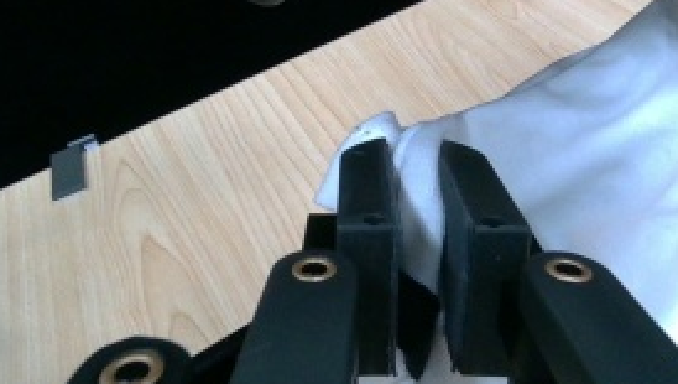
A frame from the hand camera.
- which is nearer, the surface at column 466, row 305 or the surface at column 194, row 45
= surface at column 466, row 305
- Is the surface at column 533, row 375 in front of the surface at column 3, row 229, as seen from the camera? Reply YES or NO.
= YES.
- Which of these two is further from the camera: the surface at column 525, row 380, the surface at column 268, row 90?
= surface at column 268, row 90
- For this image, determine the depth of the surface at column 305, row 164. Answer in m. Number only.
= 0.320
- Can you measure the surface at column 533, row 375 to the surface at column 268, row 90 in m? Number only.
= 0.324
